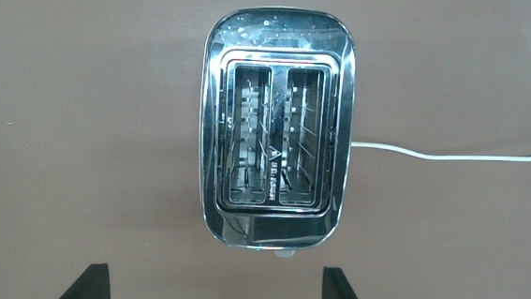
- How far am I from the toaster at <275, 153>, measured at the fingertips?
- roughly 212 mm
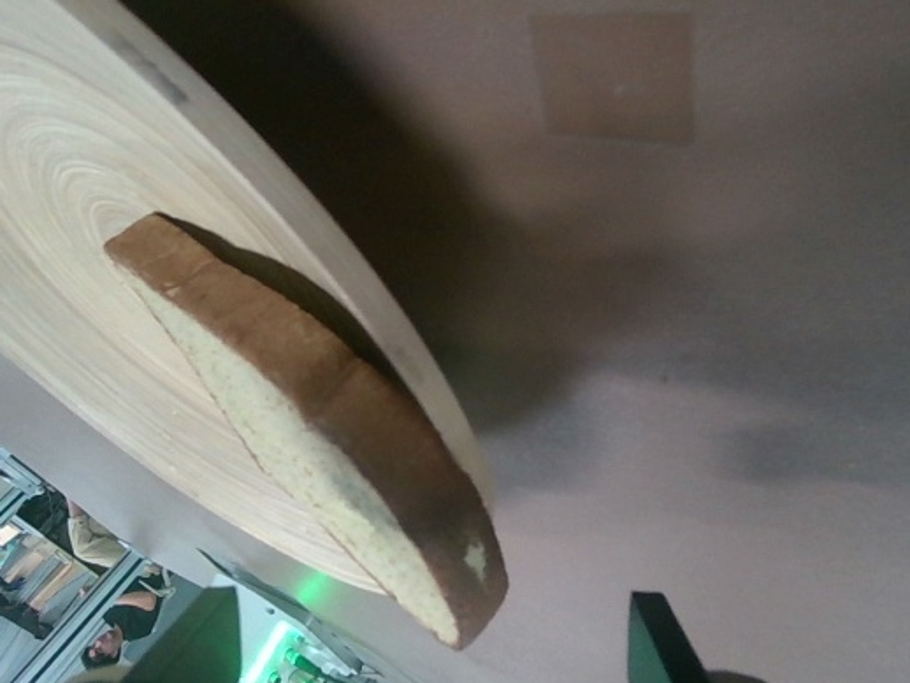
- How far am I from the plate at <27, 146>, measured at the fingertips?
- roughly 199 mm
